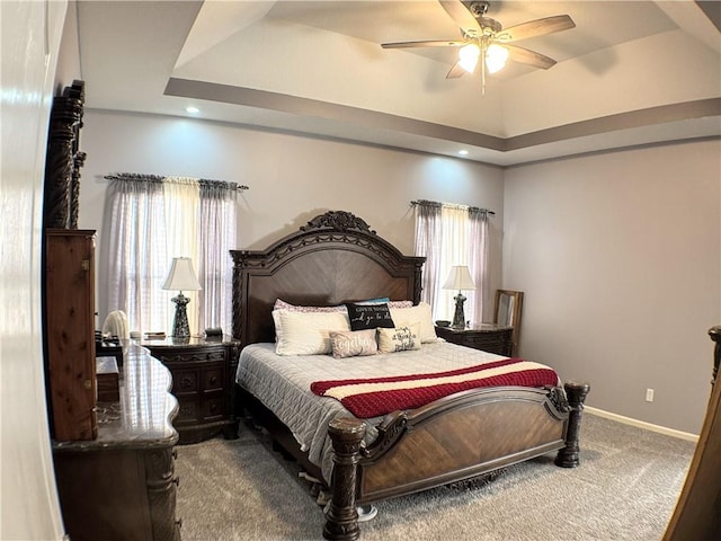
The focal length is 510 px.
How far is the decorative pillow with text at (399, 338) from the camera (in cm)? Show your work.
Edges: (377, 341), (419, 336)
Actual span ≈ 37.2 cm
Apparent span = √((419 - 377)² + (341 - 336)²) = 42 px
Distance from the camera = focal length · actual span / apparent span = 510 · 37.2 / 42 = 451.7 cm
